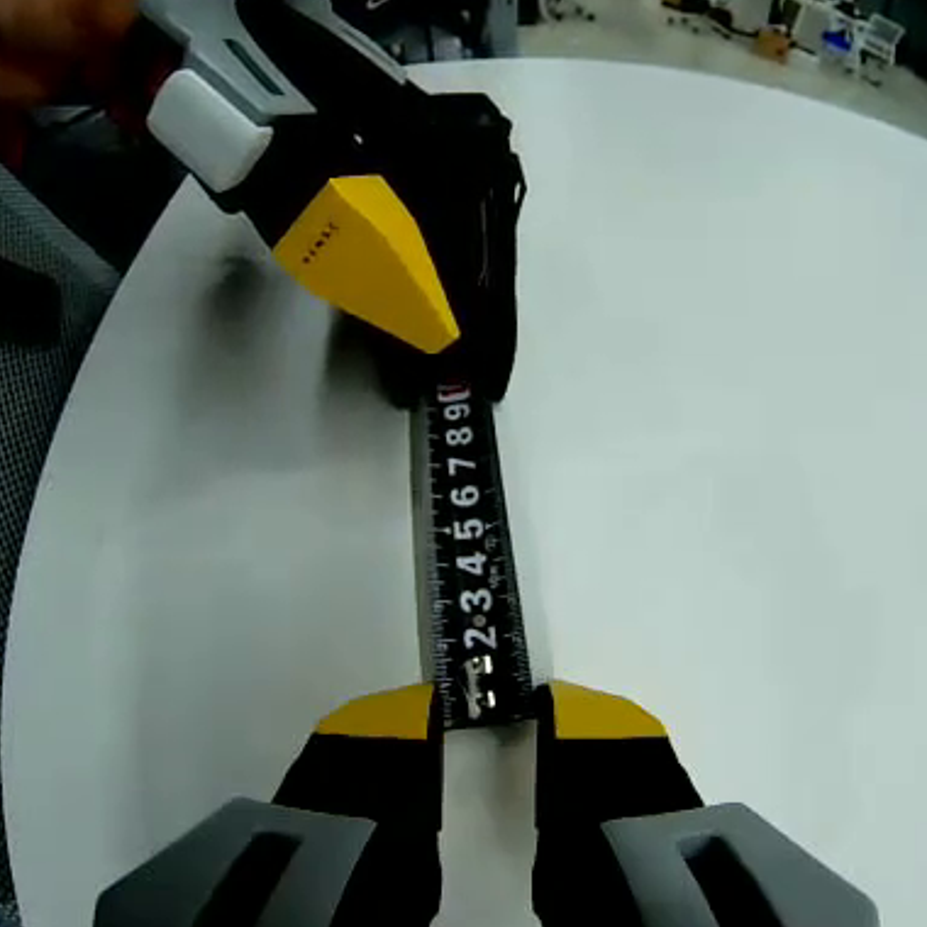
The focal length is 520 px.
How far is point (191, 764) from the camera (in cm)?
10.8
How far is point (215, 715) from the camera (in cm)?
11.8
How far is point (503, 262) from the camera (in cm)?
14.5
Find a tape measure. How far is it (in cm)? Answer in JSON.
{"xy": [481, 679], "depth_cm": 10.8}
